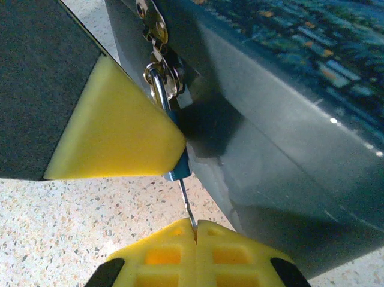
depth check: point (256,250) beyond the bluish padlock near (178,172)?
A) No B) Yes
A
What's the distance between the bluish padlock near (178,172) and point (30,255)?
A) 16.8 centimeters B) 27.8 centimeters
A
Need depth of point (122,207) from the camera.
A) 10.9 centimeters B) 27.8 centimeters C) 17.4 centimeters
C
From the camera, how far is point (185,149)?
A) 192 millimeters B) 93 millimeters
B
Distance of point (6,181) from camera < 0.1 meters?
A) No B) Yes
A
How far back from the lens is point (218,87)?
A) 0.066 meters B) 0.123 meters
A
